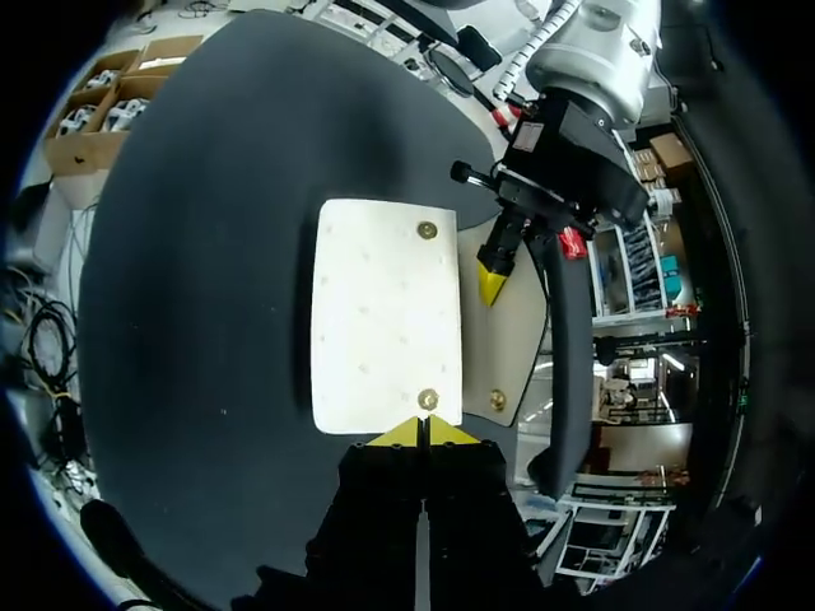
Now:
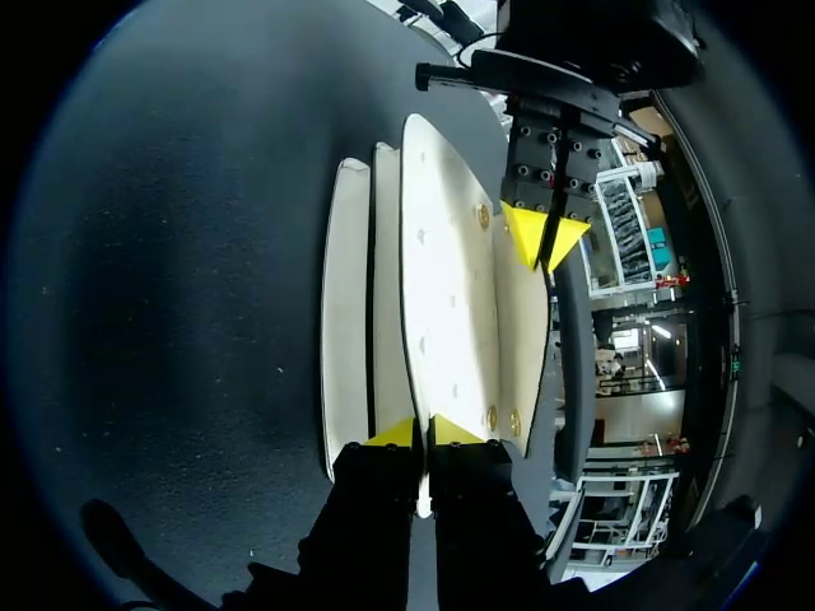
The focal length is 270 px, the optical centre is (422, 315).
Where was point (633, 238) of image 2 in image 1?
[646, 266]
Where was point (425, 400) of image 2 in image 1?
[329, 328]
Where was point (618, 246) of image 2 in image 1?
[631, 273]
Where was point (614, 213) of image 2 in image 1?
[629, 240]
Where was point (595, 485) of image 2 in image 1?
[590, 512]
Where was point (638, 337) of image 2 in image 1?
[654, 369]
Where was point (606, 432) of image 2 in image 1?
[612, 460]
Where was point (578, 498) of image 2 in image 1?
[564, 520]
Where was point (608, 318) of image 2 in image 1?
[611, 344]
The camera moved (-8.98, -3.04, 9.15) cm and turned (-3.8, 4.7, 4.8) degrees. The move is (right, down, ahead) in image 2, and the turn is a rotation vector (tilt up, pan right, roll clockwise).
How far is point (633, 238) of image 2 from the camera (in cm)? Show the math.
Match in image 1: (646, 266)
Lens distortion: too large to triangulate
Estimated depth ≈ 194.3 cm
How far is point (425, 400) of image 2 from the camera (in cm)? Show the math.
Match in image 1: (329, 328)
Lens distortion: small
With the camera's turn undone = (329, 328) rotated by (3.8, -4.7, -4.8) degrees = (304, 319)
Disparity in x = 304 - 425 = -121 px
Pixels from centre = 304 - 422 = -118 px
Depth = (focal length * move right - pixels from centre * move ahead) / disparity = (270 * (-8.98) - (-118) * 9.15) / (-121) = (-2424.6 - (-1079.7)) / (-121) = -1344.9 / (-121) = 11.1 cm
